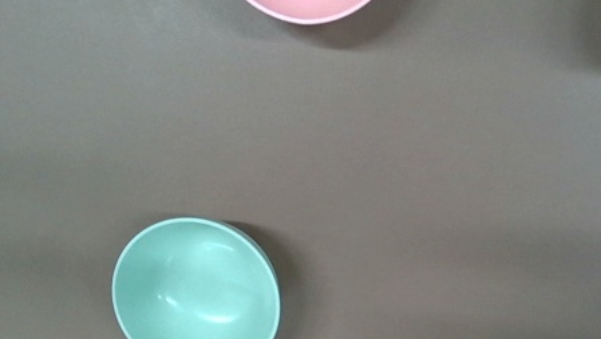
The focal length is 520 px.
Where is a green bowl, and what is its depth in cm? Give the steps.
Pixel: (196, 298)
Edges: (113, 298), (280, 298)
Apparent span = 280 - 113 = 167 px
True span ≈ 13.4 cm
Depth = focal length × true span / apparent span = 520 × 13.4 / 167 = 41.7 cm
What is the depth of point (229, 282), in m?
0.452
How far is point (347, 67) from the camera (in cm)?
40.3
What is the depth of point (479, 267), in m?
0.434
